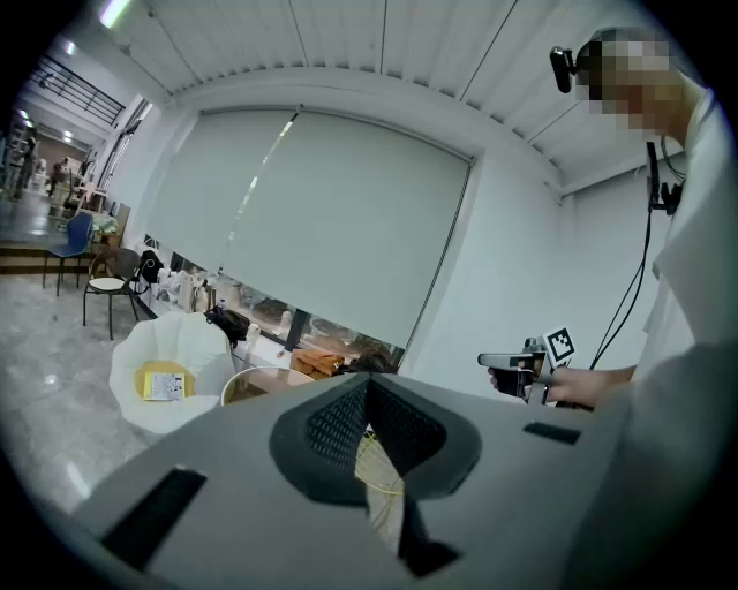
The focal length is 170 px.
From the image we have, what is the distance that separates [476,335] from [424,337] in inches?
14.24

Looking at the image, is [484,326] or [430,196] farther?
[430,196]

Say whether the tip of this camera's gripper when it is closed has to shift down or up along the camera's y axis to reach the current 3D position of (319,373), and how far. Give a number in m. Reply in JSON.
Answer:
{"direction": "down", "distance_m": 0.538}

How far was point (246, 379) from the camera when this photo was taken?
0.834 meters

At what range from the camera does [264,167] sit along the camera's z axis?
48.85 inches

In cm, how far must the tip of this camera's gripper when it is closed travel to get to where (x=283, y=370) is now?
118.4

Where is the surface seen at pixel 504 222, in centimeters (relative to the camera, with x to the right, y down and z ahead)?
(101.4, -51.3, 105.7)

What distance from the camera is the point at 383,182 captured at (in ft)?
4.153

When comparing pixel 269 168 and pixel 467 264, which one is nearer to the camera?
pixel 467 264

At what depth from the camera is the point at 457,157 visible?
4.160 ft

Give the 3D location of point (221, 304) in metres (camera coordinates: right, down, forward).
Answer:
(-1.263, 0.116, 1.233)

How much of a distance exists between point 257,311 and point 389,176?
1.871 m

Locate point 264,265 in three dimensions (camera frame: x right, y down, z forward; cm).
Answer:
(-84.3, -20.9, 127.8)

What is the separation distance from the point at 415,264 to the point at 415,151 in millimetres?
1025

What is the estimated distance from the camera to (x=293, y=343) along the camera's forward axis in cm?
136.2

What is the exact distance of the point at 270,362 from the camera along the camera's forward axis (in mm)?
1117

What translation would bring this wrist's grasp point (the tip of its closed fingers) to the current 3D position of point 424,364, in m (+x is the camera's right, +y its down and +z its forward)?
(0.358, 0.427, 0.947)

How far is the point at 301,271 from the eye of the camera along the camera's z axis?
4.209 feet

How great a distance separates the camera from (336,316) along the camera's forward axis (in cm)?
130.2

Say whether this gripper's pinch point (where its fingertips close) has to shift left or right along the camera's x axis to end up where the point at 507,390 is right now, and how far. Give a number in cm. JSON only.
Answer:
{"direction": "right", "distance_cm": 28.1}

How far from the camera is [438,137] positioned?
119.1 cm

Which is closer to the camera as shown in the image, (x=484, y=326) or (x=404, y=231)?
(x=484, y=326)

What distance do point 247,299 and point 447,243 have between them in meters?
2.080

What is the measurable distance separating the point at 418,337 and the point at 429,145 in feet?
5.498

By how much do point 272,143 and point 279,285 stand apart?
1.383m
